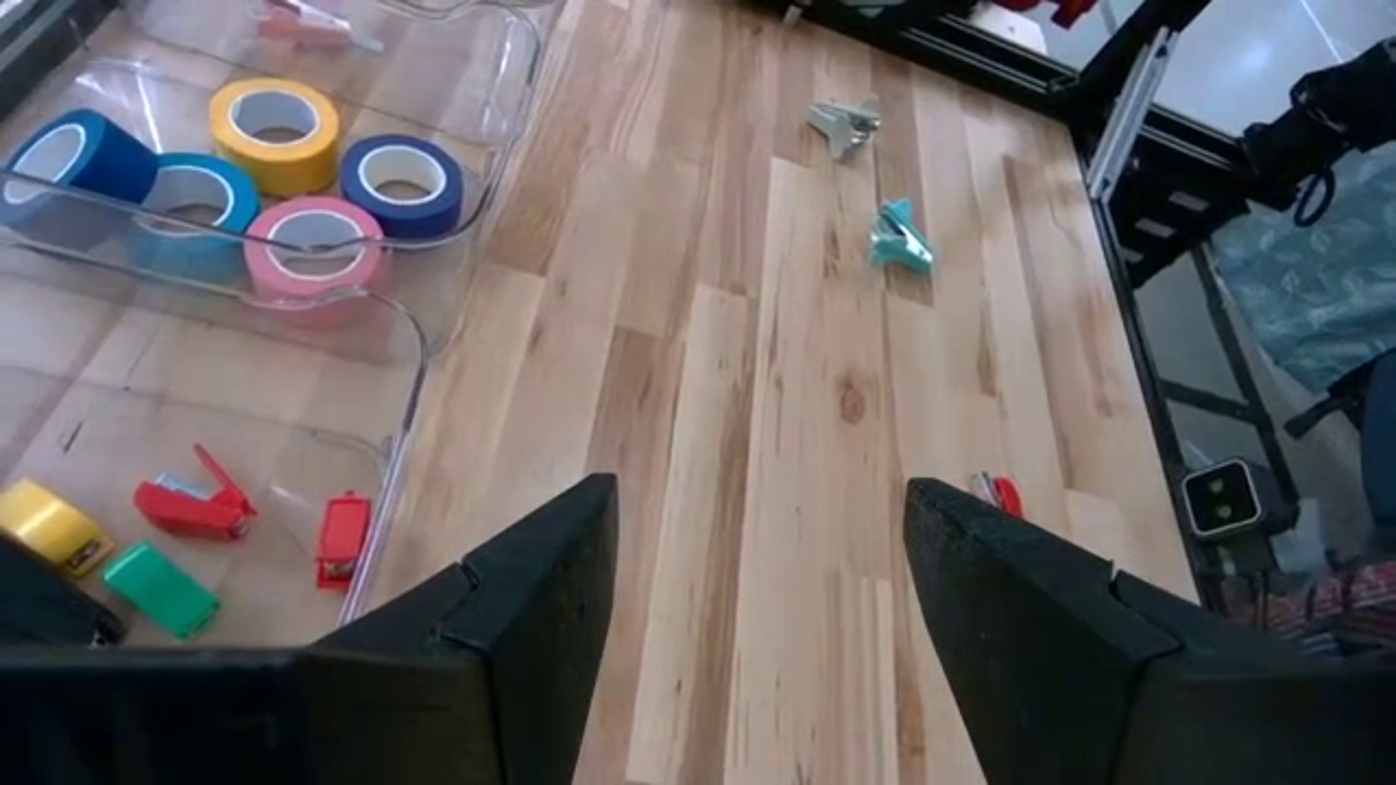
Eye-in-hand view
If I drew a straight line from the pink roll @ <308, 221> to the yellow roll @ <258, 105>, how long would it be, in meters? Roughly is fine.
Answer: 0.08
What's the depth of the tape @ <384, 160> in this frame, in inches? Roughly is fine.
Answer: 15
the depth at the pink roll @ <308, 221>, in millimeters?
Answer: 352
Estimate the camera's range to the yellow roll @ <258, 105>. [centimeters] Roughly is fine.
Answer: 38
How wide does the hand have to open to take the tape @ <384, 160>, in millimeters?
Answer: 63
